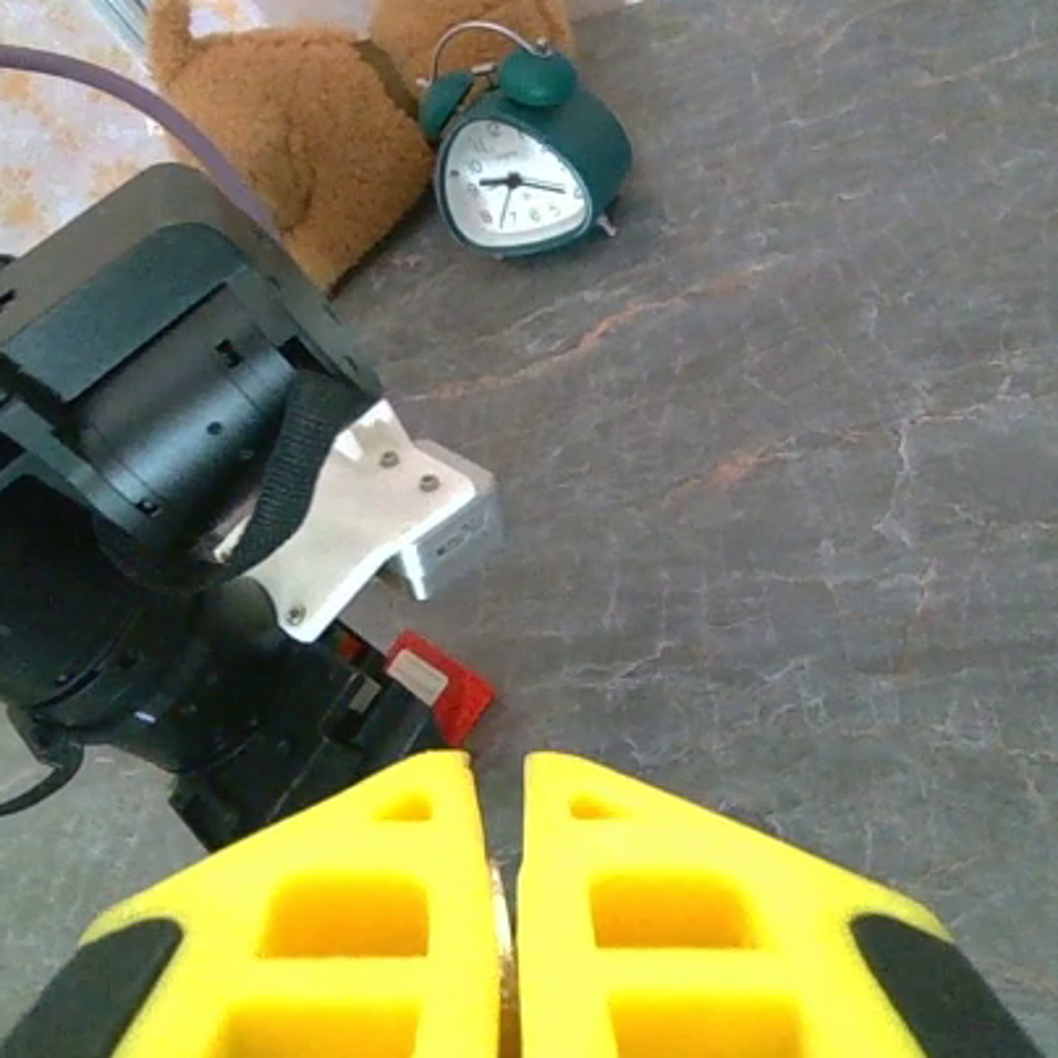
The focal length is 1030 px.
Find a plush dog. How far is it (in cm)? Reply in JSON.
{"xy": [310, 108], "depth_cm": 54.7}
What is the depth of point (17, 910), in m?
0.429
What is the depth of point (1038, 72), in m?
0.422
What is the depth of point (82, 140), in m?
0.818
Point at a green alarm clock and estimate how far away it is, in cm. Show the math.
Location: (532, 155)
Edges: (439, 150), (611, 115)
Size in pixels = √((611 − 439)² + (150 − 115)²) = 176 px
True size ≈ 8.3 cm
Depth = focal length × true size ÷ size in pixels = 1030 × 8.3 ÷ 176 = 48.6 cm
